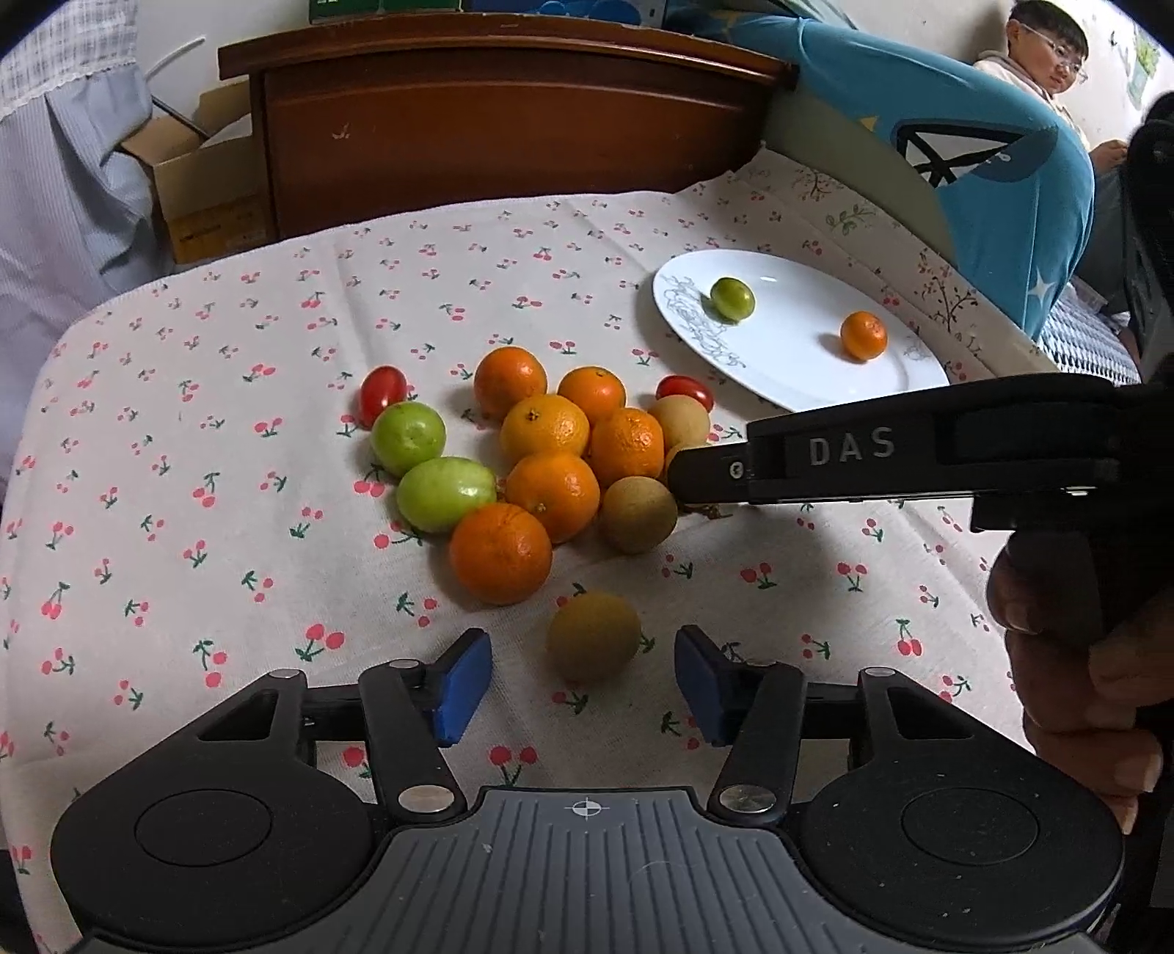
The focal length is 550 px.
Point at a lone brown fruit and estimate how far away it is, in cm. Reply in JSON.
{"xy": [594, 637], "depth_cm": 15.6}
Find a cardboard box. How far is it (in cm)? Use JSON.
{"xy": [197, 183], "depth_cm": 37.4}
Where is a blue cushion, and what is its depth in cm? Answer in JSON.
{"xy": [976, 169], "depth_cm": 24.8}
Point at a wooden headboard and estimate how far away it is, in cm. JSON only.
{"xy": [507, 118], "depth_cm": 36.0}
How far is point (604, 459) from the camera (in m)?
0.201
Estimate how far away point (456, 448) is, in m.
0.221
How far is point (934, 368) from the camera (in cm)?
30.8
